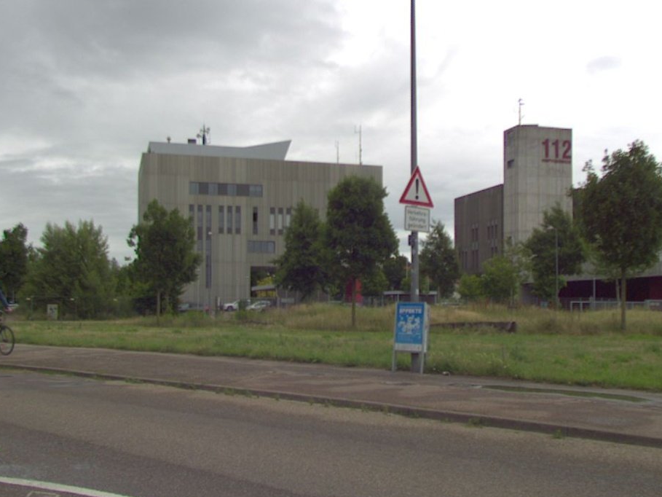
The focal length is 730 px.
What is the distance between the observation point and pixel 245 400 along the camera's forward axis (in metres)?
10.2

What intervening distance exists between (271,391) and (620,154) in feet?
62.7

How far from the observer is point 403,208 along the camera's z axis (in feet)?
42.9

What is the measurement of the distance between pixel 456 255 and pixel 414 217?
146 ft

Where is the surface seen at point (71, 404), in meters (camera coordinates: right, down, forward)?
(-3.64, 2.12, 9.95)

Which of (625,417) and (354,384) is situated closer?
(625,417)

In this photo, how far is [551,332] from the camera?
87.8 feet

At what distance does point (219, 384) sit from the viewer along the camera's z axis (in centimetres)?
1188

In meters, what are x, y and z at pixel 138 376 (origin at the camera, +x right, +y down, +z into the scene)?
(-3.66, 2.37, 13.61)

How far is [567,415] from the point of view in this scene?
8.10 metres

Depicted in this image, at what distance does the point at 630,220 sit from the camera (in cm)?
2491

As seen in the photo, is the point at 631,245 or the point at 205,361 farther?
the point at 631,245

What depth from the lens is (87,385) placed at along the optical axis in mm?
12873

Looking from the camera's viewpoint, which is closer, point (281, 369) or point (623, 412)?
point (623, 412)

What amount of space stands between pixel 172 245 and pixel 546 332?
70.7ft

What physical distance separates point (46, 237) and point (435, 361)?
186 ft

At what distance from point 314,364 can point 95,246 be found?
180ft

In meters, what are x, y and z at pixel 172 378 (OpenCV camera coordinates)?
(-2.85, 2.28, 12.89)

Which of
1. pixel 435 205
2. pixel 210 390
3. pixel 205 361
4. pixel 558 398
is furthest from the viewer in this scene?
pixel 205 361

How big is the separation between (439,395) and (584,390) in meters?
2.38

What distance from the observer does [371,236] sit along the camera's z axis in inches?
1276

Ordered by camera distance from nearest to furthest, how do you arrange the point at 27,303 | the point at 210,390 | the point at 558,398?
1. the point at 558,398
2. the point at 210,390
3. the point at 27,303

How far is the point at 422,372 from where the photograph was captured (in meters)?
12.8
